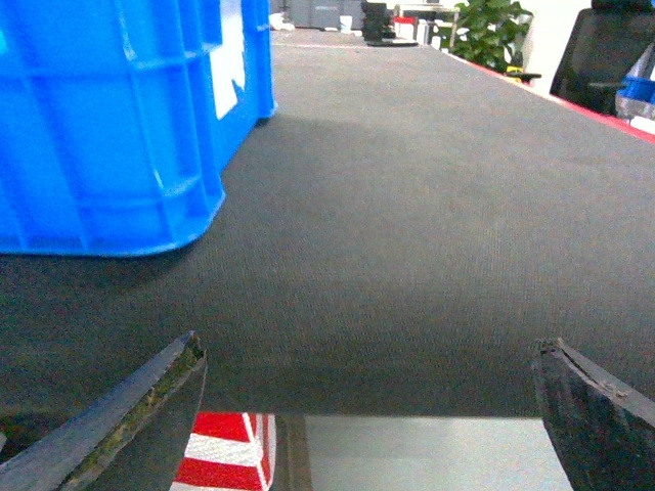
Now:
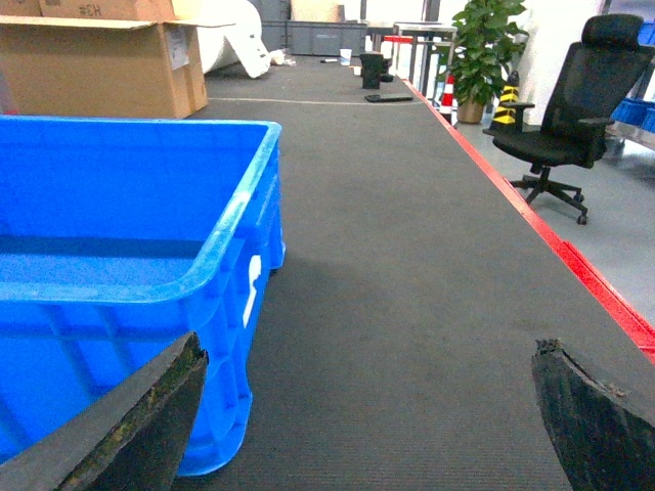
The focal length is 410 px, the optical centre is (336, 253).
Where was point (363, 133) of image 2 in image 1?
[366, 60]
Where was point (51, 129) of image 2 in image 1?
out of view
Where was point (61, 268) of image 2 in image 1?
hidden
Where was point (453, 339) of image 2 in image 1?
[490, 167]
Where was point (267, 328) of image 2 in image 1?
[251, 157]
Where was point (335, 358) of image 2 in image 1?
[338, 177]
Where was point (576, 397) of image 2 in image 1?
on the gripper
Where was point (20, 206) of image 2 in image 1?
out of view
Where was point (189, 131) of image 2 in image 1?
out of view
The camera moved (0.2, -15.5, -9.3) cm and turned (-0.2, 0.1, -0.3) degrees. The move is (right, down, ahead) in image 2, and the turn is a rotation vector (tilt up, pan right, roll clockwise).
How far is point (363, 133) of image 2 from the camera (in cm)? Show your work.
Match in image 1: (366, 60)
Lens distortion: small
Without the rotation = (366, 60) rotated by (0.2, -0.1, 0.3) degrees = (366, 58)
Disparity in y = 58 - 133 = -75 px
Pixels from centre = 58 - 253 = -195 px
Depth = (focal length * move down - pixels from centre * move ahead) / disparity = (410 * (-15.5) - (-195) * (-9.3)) / (-75) = (-6355 - 1813.5) / (-75) = -8168.5 / (-75) = 108.9 cm
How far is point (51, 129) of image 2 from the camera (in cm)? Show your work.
Match in image 1: out of view, so can't triangulate
Depth ≈ 45.6 cm
